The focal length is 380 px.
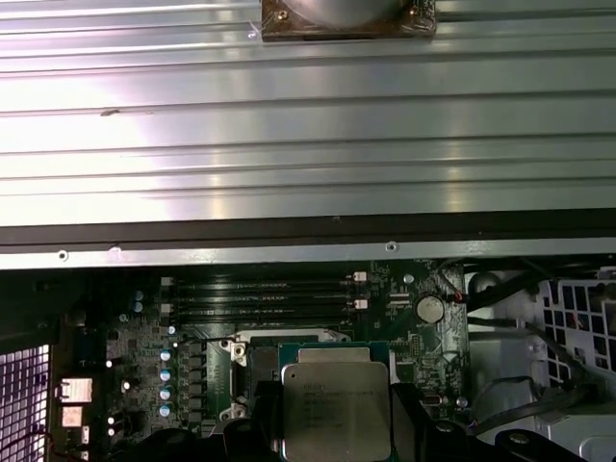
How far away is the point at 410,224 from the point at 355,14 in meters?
0.26

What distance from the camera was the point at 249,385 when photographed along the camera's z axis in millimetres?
293

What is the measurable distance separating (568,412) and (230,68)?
356mm

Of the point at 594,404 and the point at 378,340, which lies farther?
the point at 378,340

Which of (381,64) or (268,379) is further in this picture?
(381,64)

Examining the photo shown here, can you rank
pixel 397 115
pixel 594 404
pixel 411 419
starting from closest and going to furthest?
pixel 411 419
pixel 594 404
pixel 397 115

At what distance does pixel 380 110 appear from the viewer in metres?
0.33

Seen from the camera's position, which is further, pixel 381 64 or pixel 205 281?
pixel 381 64

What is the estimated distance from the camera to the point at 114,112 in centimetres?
34.3

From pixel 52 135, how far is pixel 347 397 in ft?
1.17

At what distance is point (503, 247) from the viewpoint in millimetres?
154

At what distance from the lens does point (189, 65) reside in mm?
344

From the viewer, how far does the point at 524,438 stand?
97mm

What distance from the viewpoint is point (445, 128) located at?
0.33 metres

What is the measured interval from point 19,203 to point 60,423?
19.6cm

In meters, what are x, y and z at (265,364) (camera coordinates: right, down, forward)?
(-0.033, 0.099, 0.294)

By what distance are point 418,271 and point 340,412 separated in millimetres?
183

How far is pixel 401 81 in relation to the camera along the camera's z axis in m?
0.34

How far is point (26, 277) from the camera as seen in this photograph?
210 mm

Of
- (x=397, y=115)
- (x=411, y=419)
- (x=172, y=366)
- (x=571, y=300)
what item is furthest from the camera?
(x=397, y=115)

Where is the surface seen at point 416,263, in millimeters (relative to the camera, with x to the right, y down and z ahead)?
(86, 21, 302)

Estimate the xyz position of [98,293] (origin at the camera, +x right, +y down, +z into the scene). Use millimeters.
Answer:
(-170, 46, 307)

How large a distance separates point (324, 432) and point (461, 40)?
0.35m
